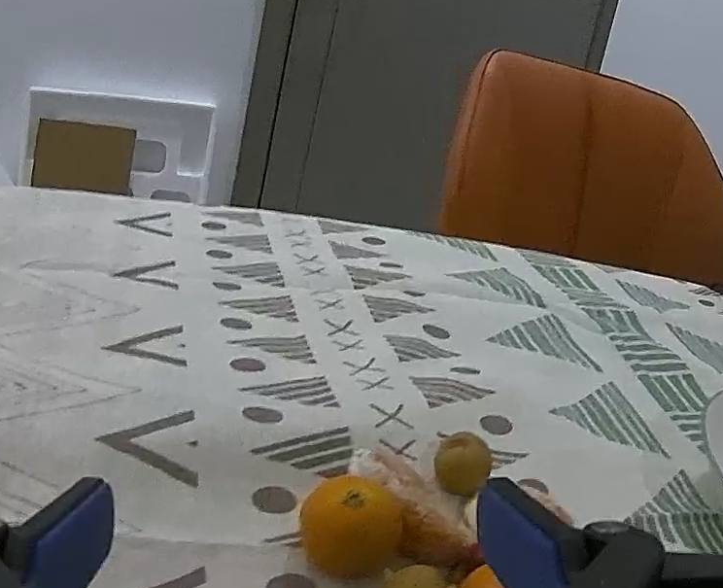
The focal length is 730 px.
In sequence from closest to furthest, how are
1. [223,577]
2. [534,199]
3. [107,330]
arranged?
[223,577]
[107,330]
[534,199]

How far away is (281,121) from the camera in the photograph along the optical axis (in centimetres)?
175.0

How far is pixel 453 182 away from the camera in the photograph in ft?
2.577

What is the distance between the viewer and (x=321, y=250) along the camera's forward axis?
0.532 m

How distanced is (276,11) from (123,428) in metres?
1.523

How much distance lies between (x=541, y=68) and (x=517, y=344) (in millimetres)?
551

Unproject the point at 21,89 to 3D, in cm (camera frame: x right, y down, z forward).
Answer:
(-81.7, -50.6, 157.5)

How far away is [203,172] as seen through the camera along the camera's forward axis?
68.49 inches

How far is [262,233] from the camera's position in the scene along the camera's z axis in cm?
54.0

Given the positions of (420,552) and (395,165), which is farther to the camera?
(395,165)

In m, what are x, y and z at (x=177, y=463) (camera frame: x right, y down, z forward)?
(-0.076, 0.071, 0.290)

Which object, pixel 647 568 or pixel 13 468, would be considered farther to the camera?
pixel 13 468

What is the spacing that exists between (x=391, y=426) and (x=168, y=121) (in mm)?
1487

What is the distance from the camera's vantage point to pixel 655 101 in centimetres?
95.2

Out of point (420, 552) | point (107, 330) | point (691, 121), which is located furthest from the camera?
point (691, 121)

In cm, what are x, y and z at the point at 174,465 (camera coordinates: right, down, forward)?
(-7.7, 7.1, 28.8)

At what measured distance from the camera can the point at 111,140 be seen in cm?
163.4

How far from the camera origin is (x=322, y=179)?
1835mm

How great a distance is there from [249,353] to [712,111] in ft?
4.538

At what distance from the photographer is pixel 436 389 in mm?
384

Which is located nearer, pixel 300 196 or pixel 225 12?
pixel 225 12

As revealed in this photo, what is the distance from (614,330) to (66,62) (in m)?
1.501

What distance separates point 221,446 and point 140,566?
0.073 m
